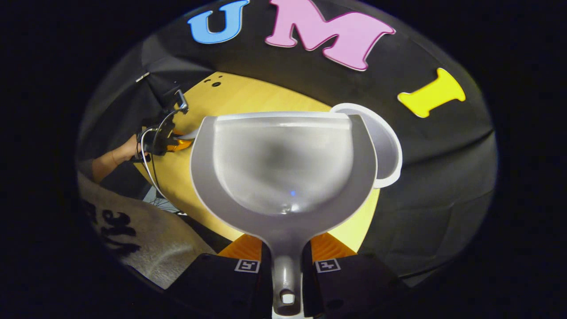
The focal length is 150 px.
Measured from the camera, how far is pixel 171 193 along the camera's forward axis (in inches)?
15.25

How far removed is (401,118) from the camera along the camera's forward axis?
404mm

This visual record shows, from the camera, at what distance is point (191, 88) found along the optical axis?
0.624m

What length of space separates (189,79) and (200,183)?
1030 millimetres

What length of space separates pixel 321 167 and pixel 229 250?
0.438 ft

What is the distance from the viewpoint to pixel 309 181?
6.19 inches

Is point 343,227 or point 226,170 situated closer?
point 226,170

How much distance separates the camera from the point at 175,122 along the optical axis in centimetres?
51.8

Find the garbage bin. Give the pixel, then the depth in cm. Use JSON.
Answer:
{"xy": [387, 146], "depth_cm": 34.2}

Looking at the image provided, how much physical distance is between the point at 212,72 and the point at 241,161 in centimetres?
96.5

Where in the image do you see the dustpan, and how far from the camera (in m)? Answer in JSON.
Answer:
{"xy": [283, 164], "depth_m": 0.162}

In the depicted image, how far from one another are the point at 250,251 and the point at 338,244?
0.223 ft

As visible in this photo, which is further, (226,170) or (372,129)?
(372,129)

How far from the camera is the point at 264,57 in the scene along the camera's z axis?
46.5cm

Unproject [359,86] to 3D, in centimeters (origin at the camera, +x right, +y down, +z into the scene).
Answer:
(28.9, -33.4, 41.1)

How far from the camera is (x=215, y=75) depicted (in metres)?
0.685

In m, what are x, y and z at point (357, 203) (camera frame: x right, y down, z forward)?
(0.069, 0.043, 0.116)

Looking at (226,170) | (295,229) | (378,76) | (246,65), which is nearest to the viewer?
(295,229)

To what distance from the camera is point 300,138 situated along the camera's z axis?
0.165 m
